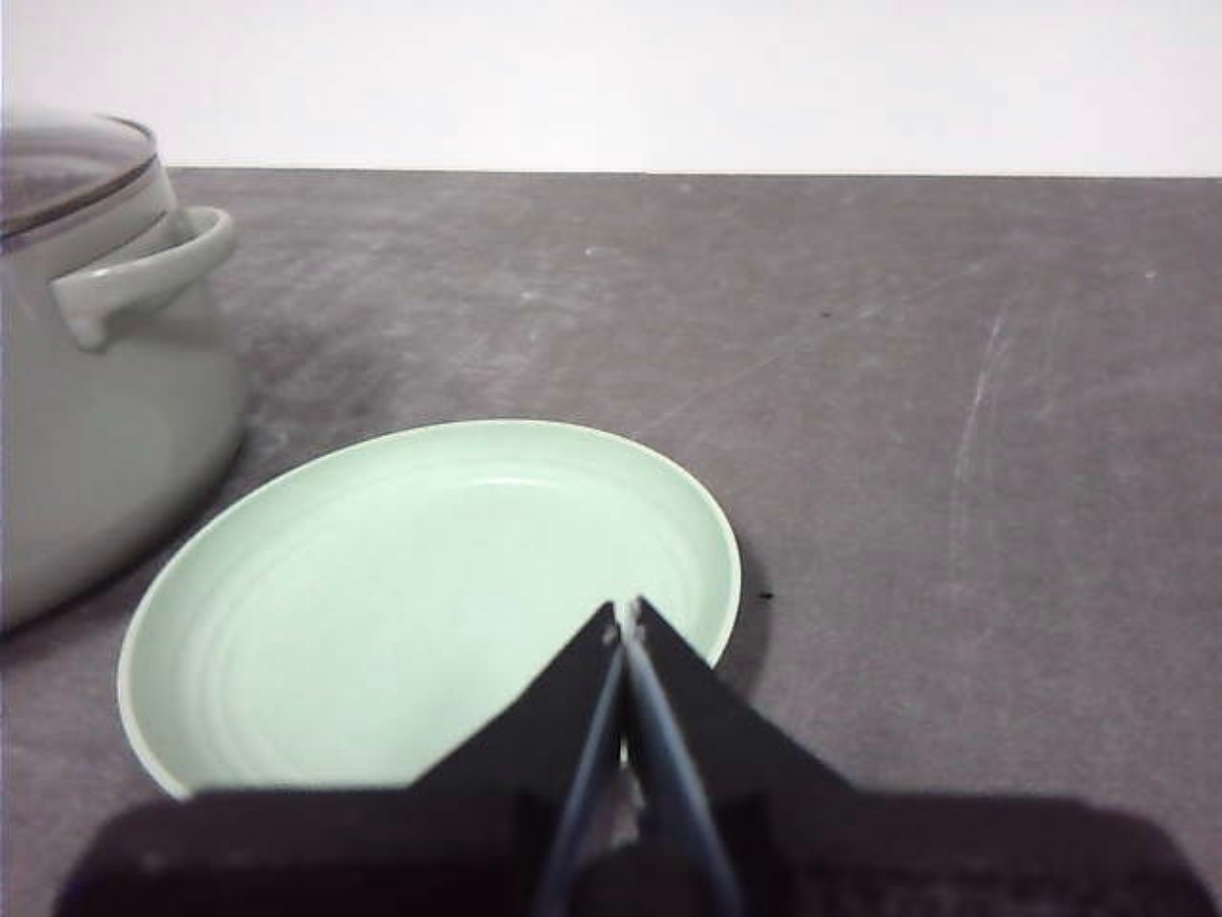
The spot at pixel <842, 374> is 0.0 centimetres above the tabletop.
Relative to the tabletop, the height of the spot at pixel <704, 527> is 2.0 centimetres.
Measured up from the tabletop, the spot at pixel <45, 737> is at 0.0 centimetres.
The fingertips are 12.1 centimetres off the tabletop.
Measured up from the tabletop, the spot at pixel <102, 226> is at 13.1 centimetres.
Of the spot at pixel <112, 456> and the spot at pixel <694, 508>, the spot at pixel <694, 508> is lower.
